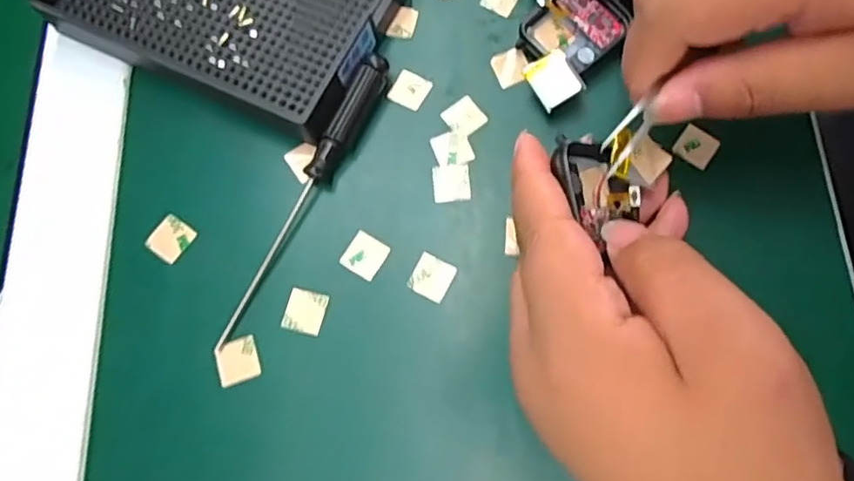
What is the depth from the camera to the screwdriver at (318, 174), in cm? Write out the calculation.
Edge pixels: (379, 54), (222, 349)
Actual size across the line of sight: about 13.6 cm
Size in pixels = sqrt((379 - 222)^2 + (349 - 54)^2) = 334 px
Focal length: about 610 px
Distance from the camera = focal length * actual size / size in pixels = 610 * 13.6 / 334 = 24.8 cm
